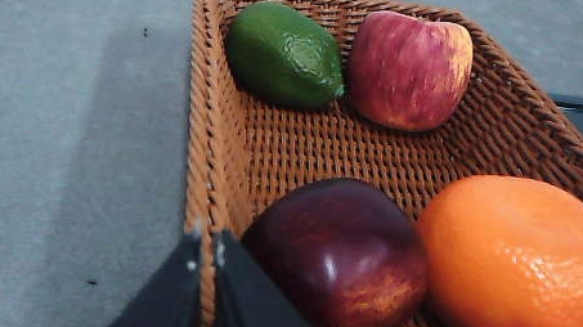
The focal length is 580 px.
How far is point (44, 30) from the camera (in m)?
0.447
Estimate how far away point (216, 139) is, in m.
0.244
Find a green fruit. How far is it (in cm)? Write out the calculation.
Pixel: (283, 57)
Endpoints: (229, 29), (344, 87)
Apparent size = sqrt((344 - 229)**2 + (87 - 29)**2) = 129 px
Real size ~ 8.0 cm
Distance = focal length * real size / apparent size = 580 * 8.0 / 129 = 36.0 cm
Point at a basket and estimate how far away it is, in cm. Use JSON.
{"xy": [252, 148], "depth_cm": 33.6}
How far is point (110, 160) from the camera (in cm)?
32.7
